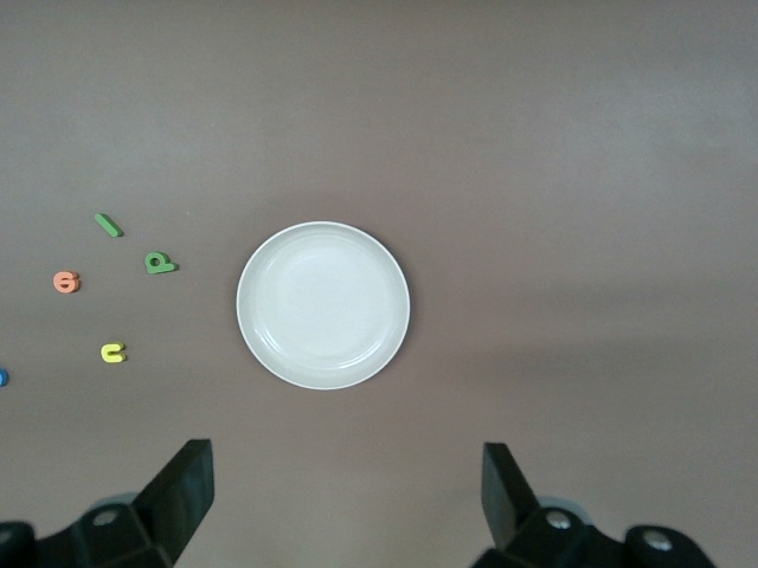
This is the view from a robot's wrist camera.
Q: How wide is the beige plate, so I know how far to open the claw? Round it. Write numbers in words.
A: Eight inches
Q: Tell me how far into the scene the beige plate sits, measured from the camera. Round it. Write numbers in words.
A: Twenty-one inches
